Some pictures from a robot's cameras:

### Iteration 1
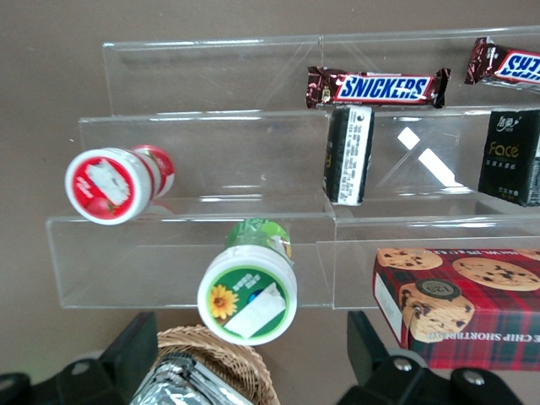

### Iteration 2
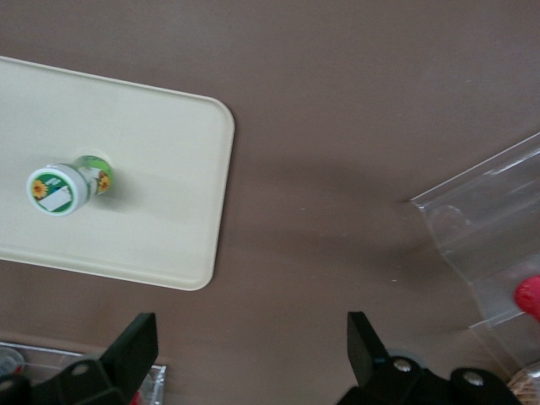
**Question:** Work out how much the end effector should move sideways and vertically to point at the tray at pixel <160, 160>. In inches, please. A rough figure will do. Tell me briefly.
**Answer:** Shift it 5 in left and 3 in up.

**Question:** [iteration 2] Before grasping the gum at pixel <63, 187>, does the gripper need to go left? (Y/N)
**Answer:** Y

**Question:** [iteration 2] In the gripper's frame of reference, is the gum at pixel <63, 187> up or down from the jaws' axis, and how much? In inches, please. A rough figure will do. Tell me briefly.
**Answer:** A correction of 2 in up.

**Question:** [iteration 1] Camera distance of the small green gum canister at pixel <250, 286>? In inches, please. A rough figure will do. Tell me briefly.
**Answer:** Estimated at 7 in.

